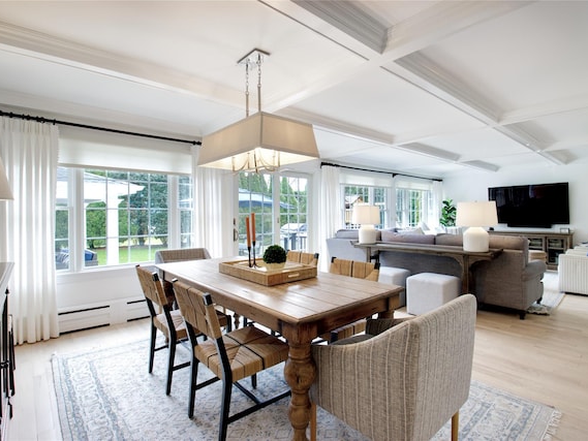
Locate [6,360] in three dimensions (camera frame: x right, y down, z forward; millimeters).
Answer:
(-1699, 833, 1953)

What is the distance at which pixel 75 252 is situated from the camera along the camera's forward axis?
11.6 ft

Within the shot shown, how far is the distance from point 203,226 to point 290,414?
3.06 metres

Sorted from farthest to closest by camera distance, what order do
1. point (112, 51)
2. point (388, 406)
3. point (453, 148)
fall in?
point (453, 148) → point (112, 51) → point (388, 406)

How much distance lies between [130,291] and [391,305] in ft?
10.5

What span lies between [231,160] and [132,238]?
6.68 ft

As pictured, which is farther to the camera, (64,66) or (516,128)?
(516,128)

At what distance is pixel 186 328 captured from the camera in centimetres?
204

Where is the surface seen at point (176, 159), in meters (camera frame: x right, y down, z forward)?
(-1.49, -0.77, 4.10)

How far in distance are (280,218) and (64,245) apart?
2947 mm

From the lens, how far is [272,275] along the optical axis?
2024mm

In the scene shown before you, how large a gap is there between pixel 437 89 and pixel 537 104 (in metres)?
1.59

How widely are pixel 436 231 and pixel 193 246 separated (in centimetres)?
631

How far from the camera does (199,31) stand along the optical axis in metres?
2.05

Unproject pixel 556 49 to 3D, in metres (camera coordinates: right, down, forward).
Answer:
(1.89, -1.24, 2.23)

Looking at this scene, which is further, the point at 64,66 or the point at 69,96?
the point at 69,96

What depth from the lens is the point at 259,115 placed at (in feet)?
6.29

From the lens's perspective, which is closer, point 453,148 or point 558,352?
point 558,352

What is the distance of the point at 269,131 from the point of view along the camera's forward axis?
1893mm

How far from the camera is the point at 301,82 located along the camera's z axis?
8.96ft

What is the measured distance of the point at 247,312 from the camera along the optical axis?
1.71m

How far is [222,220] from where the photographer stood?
4.39 m

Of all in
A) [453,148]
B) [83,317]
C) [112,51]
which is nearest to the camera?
[112,51]
